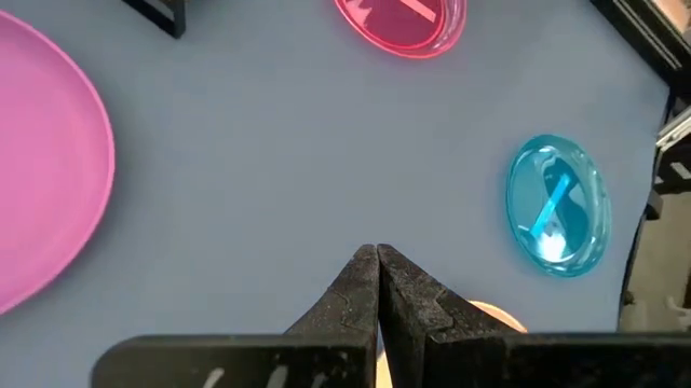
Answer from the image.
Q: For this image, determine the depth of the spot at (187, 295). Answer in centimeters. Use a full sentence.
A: The spot at (187, 295) has a depth from the camera of 24.1 centimeters.
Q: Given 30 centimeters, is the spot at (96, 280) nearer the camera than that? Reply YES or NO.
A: YES
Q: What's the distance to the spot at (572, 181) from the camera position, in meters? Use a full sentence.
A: The camera sees the spot at (572, 181) at a depth of 0.399 meters.
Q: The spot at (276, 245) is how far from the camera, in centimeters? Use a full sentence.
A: The spot at (276, 245) lies at roughly 27.0 centimeters from the camera.
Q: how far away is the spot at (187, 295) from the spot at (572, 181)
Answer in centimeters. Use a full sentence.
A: A string stretched from the spot at (572, 181) to the spot at (187, 295) would measure 41.2 centimeters.
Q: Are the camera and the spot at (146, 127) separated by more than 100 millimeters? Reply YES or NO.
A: YES
